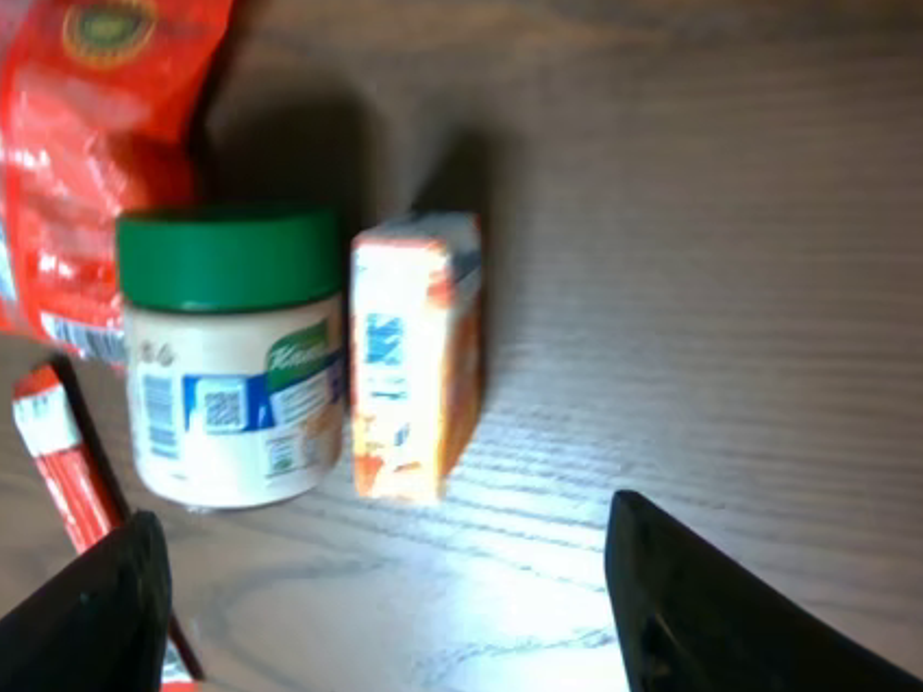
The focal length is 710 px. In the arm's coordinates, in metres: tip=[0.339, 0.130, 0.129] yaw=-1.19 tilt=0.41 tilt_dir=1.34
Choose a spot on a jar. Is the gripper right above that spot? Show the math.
Jar: pixel (229, 273)
Where the gripper would land: (520, 334)
Gap right in the image ≈ -0.068 m
Gap up in the image ≈ 0.025 m
Image right, in the arm's axes = (cos(yaw), sin(yaw)) = (cos(-1.19), sin(-1.19)) = (0.372, -0.928)
Image up, in the arm's axes = (-sin(yaw), cos(yaw)) = (0.928, 0.372)
Move = gap right · image right + gap up · image up = -0.068 · (0.372, -0.928) + 0.025 · (0.928, 0.372) = (-0.002, 0.072) m
Goal = tip + move = (0.339, 0.130) + (-0.002, 0.072) = (0.337, 0.202) m
Length of the move = √((-0.002)² + 0.072²) = 0.072 m
Lined up (within 0.02 m)? 0.072 ≥ 0.02, so no
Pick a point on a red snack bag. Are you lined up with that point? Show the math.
Red snack bag: pixel (83, 3)
Where the gripper would land: (520, 334)
Gap right in the image ≈ -0.132 m
Gap up in the image ≈ 0.103 m
Image right, in the arm's axes = (cos(yaw), sin(yaw)) = (cos(-1.19), sin(-1.19)) = (0.372, -0.928)
Image up, in the arm's axes = (-sin(yaw), cos(yaw)) = (0.928, 0.372)
Move = gap right · image right + gap up · image up = -0.132 · (0.372, -0.928) + 0.103 · (0.928, 0.372) = (0.046, 0.161) m
Goal = tip + move = (0.339, 0.130) + (0.046, 0.161) = (0.385, 0.291) m
Length of the move = √(0.046² + 0.161²) = 0.167 m
Lined up (within 0.02 m)? 0.167 ≥ 0.02, so no
